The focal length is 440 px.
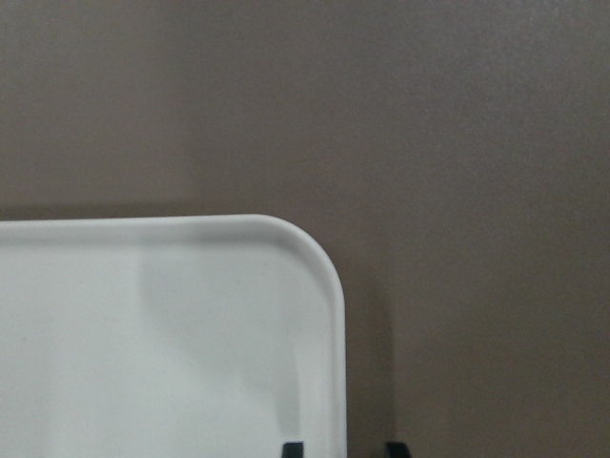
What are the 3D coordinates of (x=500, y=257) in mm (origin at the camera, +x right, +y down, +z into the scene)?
(71, 11, 160)

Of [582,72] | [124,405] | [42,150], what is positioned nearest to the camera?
[582,72]

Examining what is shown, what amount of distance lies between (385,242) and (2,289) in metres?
0.16

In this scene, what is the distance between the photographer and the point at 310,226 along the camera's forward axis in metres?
0.17

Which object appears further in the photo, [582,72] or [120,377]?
[120,377]

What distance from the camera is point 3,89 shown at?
0.674 feet

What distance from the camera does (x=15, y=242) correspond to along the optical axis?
0.19m

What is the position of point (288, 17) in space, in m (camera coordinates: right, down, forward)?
(-0.007, -0.084, 0.176)

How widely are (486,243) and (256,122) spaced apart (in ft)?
0.33

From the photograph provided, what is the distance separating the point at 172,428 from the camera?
0.17m

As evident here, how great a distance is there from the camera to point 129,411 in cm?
17.7

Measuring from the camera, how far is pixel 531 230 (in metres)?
0.16

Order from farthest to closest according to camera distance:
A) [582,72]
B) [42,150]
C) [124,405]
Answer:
[42,150]
[124,405]
[582,72]

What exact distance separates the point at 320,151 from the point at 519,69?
0.254 feet

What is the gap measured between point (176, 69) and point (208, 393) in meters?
0.13

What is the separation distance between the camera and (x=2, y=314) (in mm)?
189

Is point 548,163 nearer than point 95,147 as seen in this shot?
Yes

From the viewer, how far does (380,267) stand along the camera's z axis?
0.17 meters

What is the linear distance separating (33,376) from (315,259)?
129 mm

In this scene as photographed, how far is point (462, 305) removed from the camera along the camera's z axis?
16.3cm

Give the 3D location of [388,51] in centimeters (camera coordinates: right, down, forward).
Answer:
(3.1, -6.7, 16.8)

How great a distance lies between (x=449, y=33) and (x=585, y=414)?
145 mm

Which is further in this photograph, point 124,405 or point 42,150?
point 42,150
